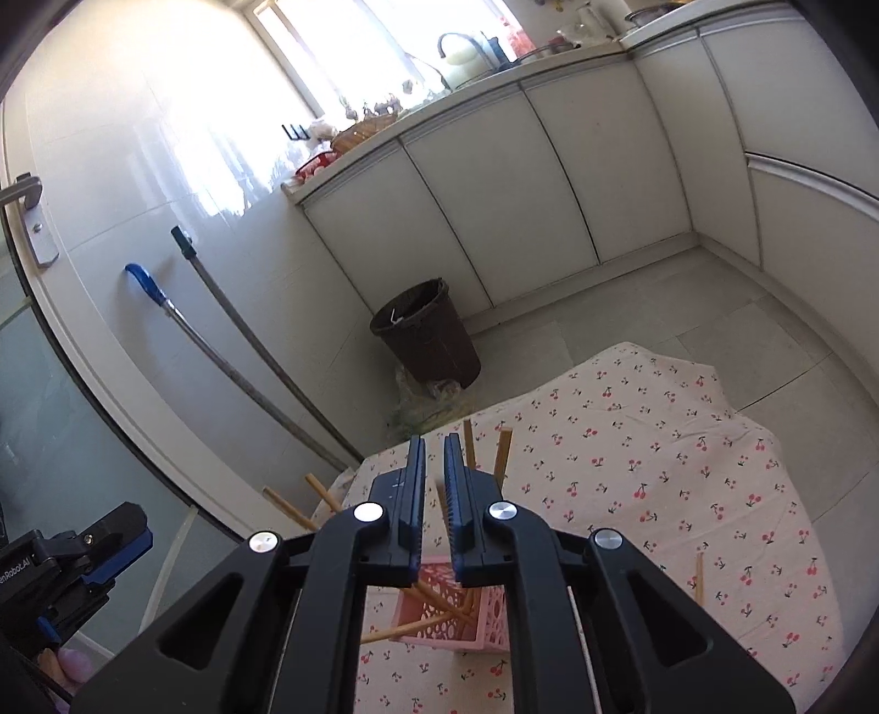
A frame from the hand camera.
34 centimeters wide hole, the dark bin pass or not
Reply YES or NO. Answer: YES.
What is the Euclidean distance between the basket at 453,633 and the dark bin at 422,328 in cm? Answer: 76
Pick the farther one: the basket at 453,633 or the cloth at 636,442. Answer: cloth
